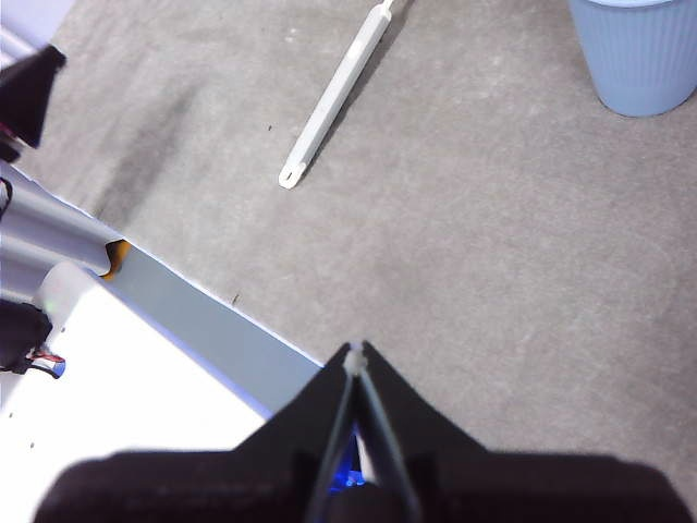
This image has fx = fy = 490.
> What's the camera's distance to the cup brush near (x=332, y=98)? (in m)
0.403 meters
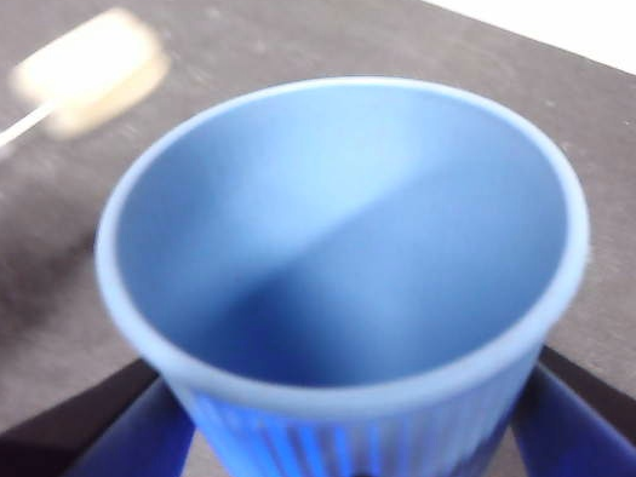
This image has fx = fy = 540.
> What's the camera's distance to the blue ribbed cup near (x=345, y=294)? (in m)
0.142 meters
